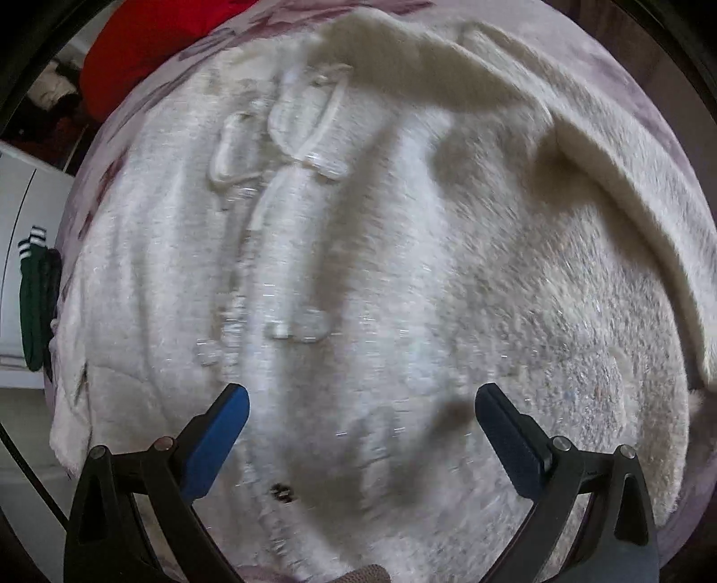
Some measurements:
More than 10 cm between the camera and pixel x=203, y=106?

yep

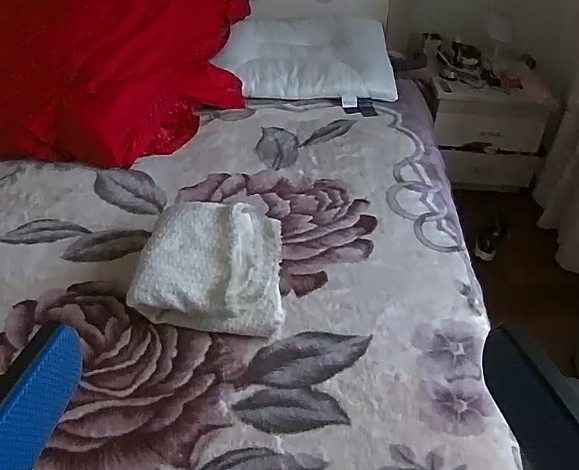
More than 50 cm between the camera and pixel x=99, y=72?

yep

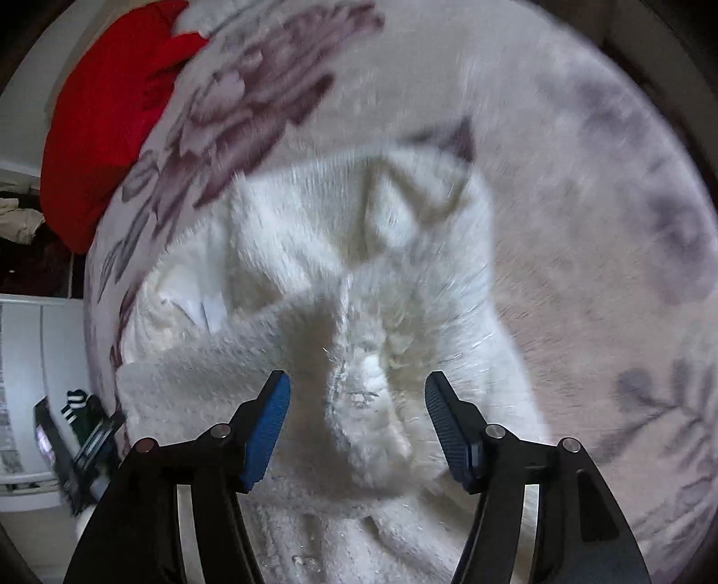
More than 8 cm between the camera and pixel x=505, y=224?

yep

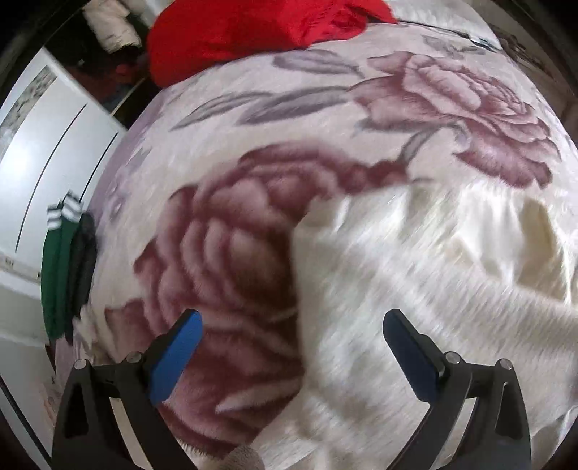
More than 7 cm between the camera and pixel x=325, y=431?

yep

